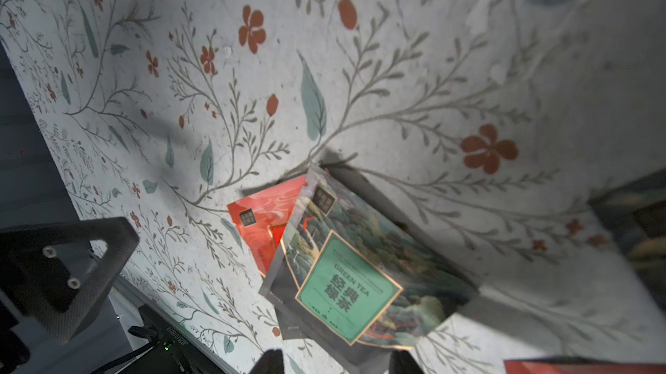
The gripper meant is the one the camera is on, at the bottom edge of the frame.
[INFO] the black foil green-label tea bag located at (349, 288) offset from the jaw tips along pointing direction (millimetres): 30
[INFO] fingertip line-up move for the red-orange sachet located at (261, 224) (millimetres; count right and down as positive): -44, -18
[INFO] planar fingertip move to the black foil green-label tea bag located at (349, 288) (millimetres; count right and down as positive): +4, -6
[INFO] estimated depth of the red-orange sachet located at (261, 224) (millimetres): 146
